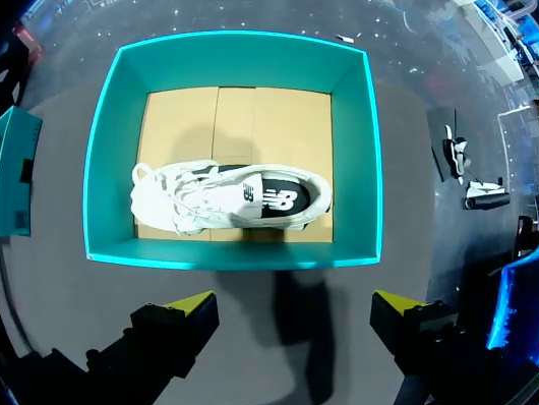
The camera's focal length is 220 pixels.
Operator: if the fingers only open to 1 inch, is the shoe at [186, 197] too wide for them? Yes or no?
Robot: Yes.
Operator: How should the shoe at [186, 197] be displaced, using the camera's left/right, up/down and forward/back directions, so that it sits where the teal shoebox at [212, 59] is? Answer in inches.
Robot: 0.4 inches to the right; 8.4 inches up; 0.1 inches back.
